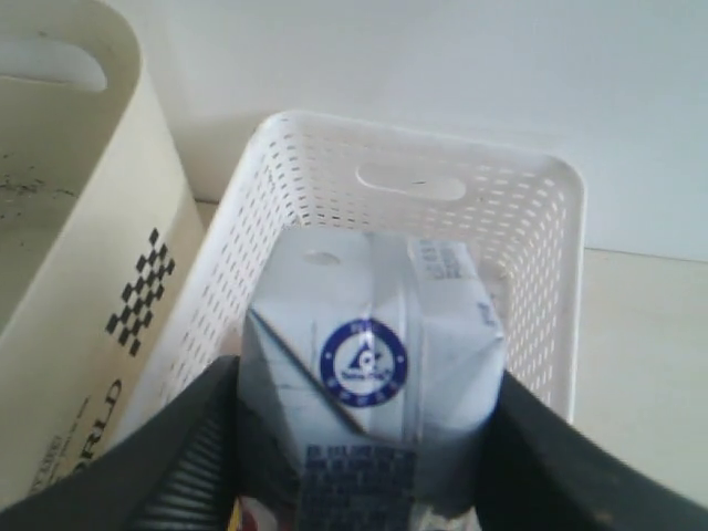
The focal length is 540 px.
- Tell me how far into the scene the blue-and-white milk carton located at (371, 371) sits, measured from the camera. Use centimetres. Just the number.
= 8.4
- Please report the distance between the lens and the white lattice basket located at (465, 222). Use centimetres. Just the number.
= 27.5
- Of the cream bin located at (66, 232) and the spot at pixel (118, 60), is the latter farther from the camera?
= yes
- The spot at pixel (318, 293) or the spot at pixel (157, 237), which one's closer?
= spot at pixel (318, 293)
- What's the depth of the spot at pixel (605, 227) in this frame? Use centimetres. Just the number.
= 29.0
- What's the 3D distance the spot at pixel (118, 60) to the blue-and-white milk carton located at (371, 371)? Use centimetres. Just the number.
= 19.7
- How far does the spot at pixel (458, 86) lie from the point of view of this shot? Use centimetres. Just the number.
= 22.4
